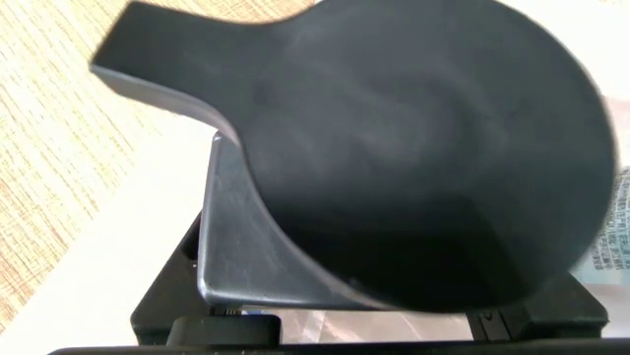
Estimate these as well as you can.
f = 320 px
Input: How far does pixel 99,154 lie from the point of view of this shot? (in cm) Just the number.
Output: 15.2
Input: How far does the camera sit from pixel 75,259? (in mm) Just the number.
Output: 139
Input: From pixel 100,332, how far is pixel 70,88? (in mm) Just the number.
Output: 116
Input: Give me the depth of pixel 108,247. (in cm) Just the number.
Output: 14.2
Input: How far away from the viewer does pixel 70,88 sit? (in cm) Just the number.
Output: 15.8
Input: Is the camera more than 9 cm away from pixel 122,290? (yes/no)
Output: Yes.
